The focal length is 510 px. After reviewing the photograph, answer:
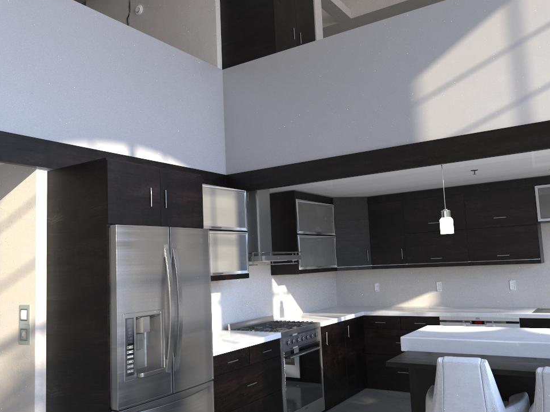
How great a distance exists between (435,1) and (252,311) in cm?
434

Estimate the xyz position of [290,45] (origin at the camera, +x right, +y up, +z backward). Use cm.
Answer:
(16, 164, -517)

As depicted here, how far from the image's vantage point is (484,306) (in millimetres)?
5829

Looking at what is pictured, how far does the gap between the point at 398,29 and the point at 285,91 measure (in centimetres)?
116

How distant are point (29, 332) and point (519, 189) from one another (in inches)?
190

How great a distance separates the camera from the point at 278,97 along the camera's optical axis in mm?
4806

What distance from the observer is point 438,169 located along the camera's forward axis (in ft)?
15.2

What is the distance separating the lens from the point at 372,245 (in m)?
6.29

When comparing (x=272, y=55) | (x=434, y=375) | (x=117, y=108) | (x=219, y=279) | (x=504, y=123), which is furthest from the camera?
(x=272, y=55)

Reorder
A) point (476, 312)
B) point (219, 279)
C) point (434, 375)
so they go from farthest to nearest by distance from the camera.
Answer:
1. point (476, 312)
2. point (219, 279)
3. point (434, 375)

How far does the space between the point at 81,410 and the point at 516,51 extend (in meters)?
3.82

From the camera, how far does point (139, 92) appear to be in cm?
423

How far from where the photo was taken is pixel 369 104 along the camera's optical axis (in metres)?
4.28

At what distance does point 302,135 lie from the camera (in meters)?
4.63

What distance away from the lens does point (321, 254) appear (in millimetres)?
5886

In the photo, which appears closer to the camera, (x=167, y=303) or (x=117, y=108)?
(x=167, y=303)

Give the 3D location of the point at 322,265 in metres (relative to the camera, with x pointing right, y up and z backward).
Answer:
(0.55, -0.69, -5.87)

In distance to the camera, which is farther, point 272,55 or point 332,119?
point 272,55

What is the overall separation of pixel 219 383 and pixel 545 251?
3.92m

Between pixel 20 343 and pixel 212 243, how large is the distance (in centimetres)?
159

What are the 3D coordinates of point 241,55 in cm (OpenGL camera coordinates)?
(-34, 153, -515)

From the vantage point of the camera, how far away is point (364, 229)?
249 inches

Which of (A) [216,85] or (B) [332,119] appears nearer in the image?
(B) [332,119]
